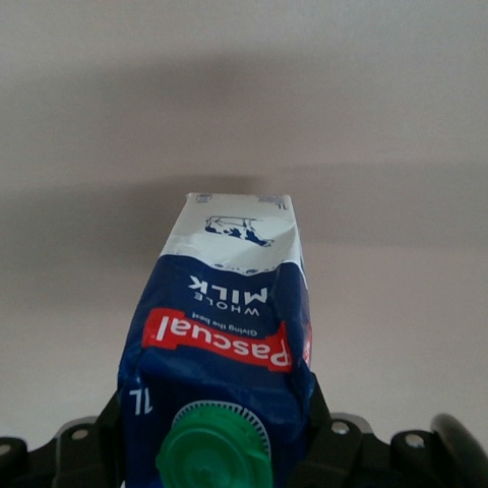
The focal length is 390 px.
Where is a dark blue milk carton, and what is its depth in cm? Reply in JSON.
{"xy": [216, 383], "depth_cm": 11.5}
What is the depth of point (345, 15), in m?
0.295
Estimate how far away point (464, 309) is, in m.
0.415
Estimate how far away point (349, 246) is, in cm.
39.0
